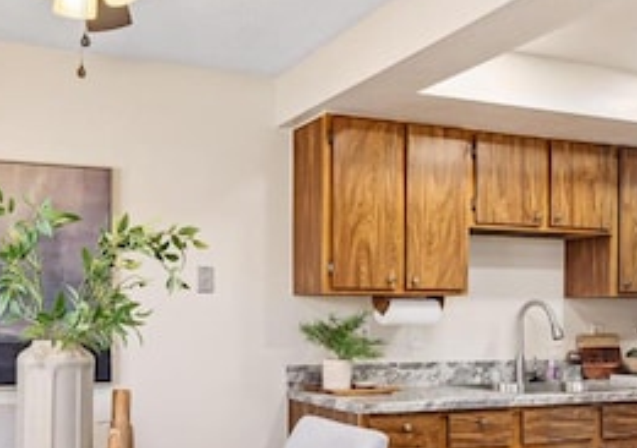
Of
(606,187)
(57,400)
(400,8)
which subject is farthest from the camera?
(606,187)

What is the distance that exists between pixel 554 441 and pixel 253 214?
5.41ft

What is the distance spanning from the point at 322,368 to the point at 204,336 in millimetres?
583

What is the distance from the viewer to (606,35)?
3.32 meters

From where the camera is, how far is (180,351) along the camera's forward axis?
123 inches

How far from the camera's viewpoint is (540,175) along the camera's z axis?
3.91 m

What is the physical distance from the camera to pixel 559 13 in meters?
2.44

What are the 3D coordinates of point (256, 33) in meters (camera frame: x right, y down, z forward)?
(-0.26, -0.71, 3.00)

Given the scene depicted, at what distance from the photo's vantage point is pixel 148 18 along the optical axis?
2788 millimetres

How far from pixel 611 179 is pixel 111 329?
3.12 metres

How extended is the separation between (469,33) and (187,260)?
1415mm

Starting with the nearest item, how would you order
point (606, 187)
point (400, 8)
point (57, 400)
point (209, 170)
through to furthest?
point (57, 400) < point (400, 8) < point (209, 170) < point (606, 187)

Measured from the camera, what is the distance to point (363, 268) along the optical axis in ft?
11.0

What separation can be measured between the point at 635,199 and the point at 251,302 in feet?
6.99

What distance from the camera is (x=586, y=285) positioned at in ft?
13.7

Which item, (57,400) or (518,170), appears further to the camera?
(518,170)

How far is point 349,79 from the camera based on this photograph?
3021 mm

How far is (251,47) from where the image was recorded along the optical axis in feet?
10.3

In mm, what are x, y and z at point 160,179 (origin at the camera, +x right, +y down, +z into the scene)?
(-688, -179, 3204)

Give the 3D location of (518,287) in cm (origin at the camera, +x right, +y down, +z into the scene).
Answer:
(101, 36, 411)

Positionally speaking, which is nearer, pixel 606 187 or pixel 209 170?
pixel 209 170

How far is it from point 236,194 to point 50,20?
1064mm
